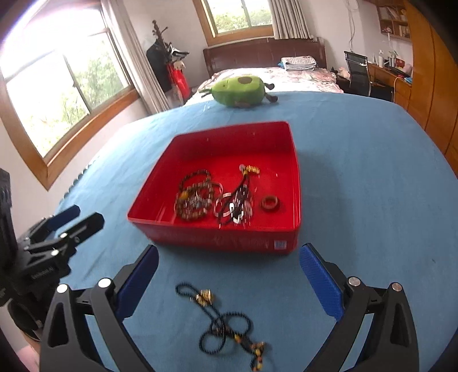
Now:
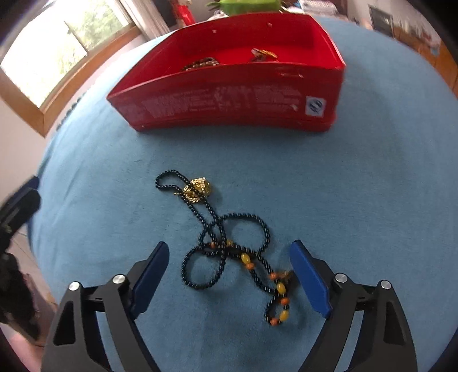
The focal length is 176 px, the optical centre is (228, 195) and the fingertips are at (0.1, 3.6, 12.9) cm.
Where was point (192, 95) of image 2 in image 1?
[197, 236]
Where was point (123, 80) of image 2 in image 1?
[137, 198]
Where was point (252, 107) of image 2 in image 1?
[238, 245]
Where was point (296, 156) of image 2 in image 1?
[268, 275]
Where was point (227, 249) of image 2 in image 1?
[226, 332]
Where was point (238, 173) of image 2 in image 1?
[231, 288]
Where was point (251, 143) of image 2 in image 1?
[239, 266]
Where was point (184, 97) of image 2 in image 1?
[192, 236]
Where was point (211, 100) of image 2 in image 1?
[211, 240]
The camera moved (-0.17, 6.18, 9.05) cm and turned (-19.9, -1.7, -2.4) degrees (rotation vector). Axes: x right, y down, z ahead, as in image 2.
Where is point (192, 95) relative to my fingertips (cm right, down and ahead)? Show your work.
In image 1: (197, 236)
Lens distortion: too large to triangulate
Estimated depth: about 13.5 cm
Right of the camera: about -3.2 cm
Down from the camera: about -8.8 cm
From the fingertips = (right, down, depth) - fingertips = (-3.2, -8.8, 13.5) - (0.1, 3.6, 12.9) = (-3.3, -12.4, 0.6) cm
Between the fingers? no
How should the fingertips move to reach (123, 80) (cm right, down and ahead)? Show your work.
In image 1: (137, 198)
Lens distortion: too large to triangulate
Estimated depth: about 16.6 cm
Right of the camera: about -14.1 cm
Down from the camera: about -15.4 cm
From the fingertips = (right, down, depth) - fingertips = (-14.1, -15.4, 16.6) - (0.1, 3.6, 12.9) = (-14.2, -19.0, 3.7) cm
Between the fingers? no
